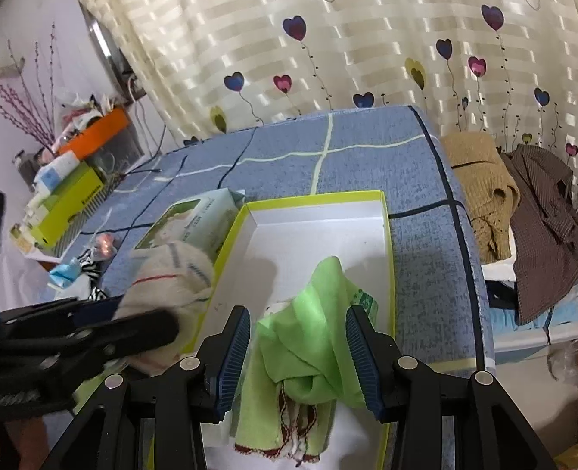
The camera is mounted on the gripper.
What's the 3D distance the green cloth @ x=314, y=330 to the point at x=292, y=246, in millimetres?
137 millimetres.

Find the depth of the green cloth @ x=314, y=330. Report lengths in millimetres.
142 millimetres.

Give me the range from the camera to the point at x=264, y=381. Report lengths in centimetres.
14.2 centimetres.

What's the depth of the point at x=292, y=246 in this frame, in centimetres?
27.2 centimetres.

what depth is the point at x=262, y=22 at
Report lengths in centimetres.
45.2 centimetres.

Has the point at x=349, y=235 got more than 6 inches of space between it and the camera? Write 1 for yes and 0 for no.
1

